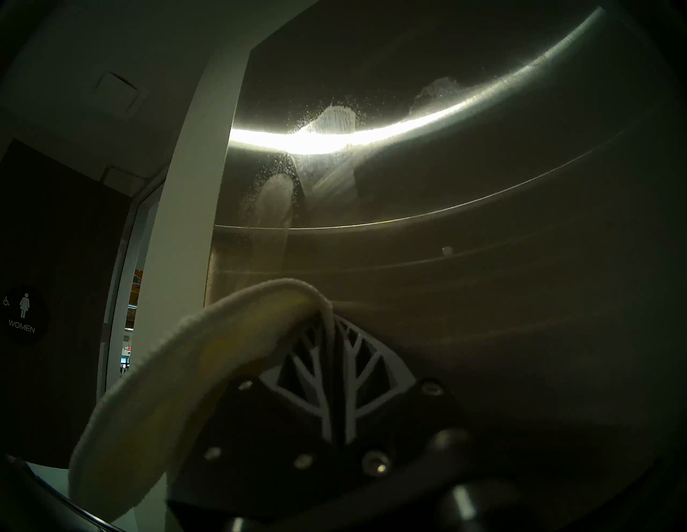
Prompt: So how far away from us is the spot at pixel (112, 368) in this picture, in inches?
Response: 49 inches.

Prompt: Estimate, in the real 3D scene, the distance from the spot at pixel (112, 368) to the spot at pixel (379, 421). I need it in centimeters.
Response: 182 centimeters.

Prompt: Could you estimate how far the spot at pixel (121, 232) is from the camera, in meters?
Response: 1.46 meters.

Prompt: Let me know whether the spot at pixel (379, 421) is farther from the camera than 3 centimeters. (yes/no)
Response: Yes.

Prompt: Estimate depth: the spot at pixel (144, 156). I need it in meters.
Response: 1.37 meters.

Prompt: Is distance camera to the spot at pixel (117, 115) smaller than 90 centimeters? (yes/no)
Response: No.

